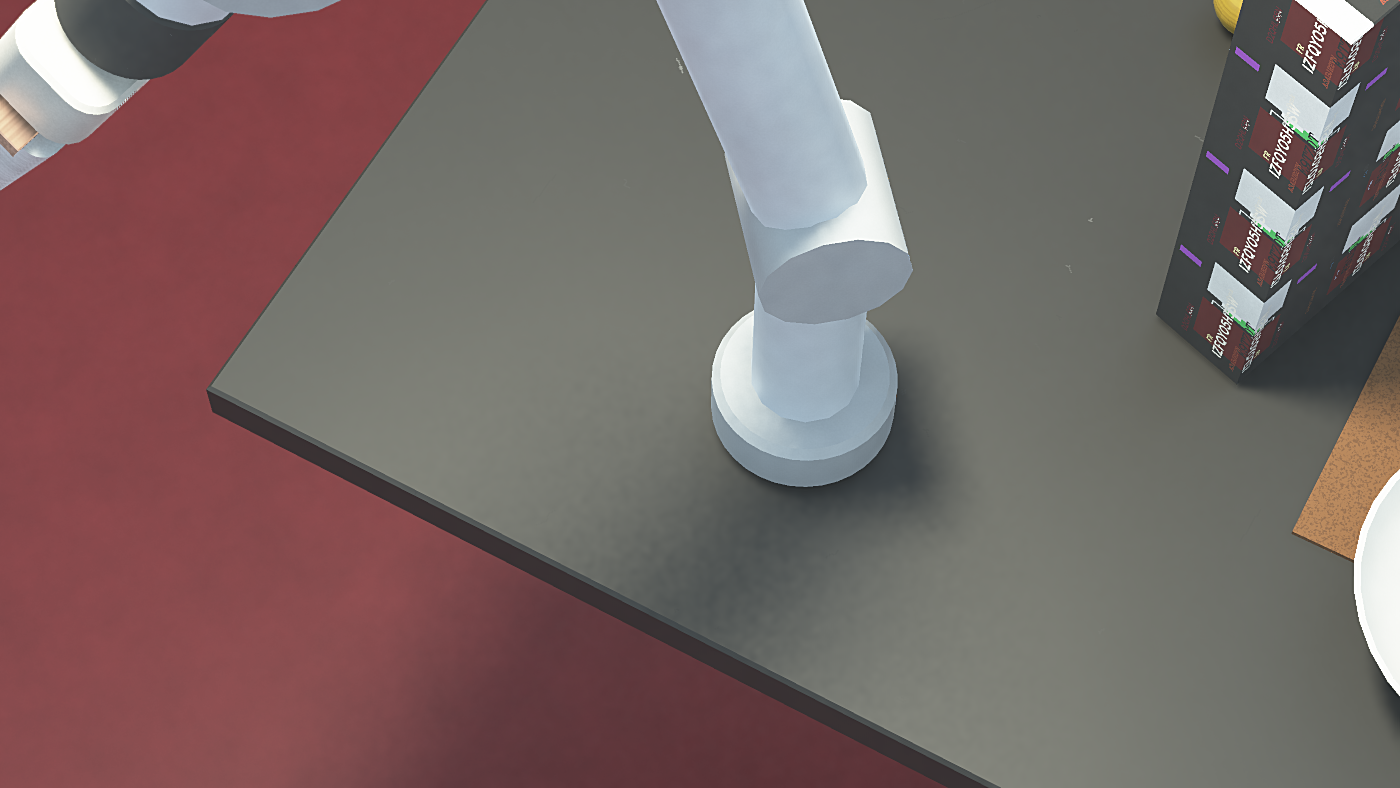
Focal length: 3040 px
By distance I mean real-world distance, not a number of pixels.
The Euclidean distance from the spot at column 361, row 391 to the spot at column 831, row 267 measures 29 cm.
The z-distance from the camera to the spot at column 58, row 660 is 227 cm.
distance from the spot at column 58, row 660 to the spot at column 1338, row 169 is roughly 124 cm
For the spot at column 1338, row 169 versus the spot at column 1204, row 124, closer to the camera is the spot at column 1338, row 169.
The distance from the spot at column 628, row 186 to the spot at column 889, row 356 is 17 cm.
In this image, the depth of the spot at column 628, row 186 is roughly 152 cm.
The camera depth at the spot at column 361, row 391 is 147 cm.
